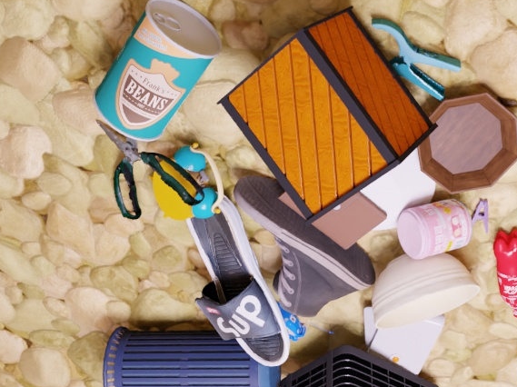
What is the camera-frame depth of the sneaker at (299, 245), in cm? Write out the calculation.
Opposite edges: (253, 175), (316, 315)
Real size across the view ~ 21.3 cm
Size in pixels = sqrt((316 - 253)**2 + (315 - 175)**2) = 154 px
Focal length ~ 830 px
Depth = focal length * real size / size in pixels = 830 * 21.3 / 154 = 114.8 cm
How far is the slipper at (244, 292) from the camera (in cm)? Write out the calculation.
Opposite edges: (201, 219), (264, 365)
Real size across the view ~ 22.3 cm
Size in pixels = sqrt((264 - 201)**2 + (365 - 219)**2) = 159 px
Depth = focal length * real size / size in pixels = 830 * 22.3 / 159 = 116.4 cm
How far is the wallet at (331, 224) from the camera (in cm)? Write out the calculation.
Opposite edges: (284, 192), (352, 245)
Real size across the view ~ 11.3 cm
Size in pixels = sqrt((352 - 284)**2 + (245 - 192)**2) = 86 px
Depth = focal length * real size / size in pixels = 830 * 11.3 / 86 = 109.1 cm
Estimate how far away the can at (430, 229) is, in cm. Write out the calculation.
Opposite edges: (397, 238), (471, 218)
Real size across the view ~ 10.0 cm
Size in pixels = sqrt((471 - 397)**2 + (238 - 218)**2) = 77 px
Depth = focal length * real size / size in pixels = 830 * 10.0 / 77 = 107.8 cm
